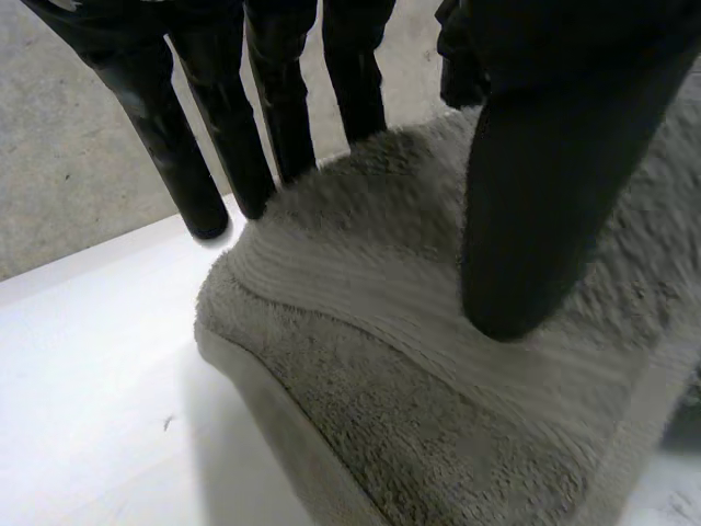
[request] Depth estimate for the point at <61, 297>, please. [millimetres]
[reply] 460 mm
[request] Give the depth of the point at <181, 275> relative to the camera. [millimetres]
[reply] 430 mm
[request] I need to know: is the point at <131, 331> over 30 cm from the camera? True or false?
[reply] true
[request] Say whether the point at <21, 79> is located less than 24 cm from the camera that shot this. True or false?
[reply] false
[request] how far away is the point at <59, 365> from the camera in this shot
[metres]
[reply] 0.339 m
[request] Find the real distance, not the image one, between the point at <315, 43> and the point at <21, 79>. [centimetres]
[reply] 40.7 cm
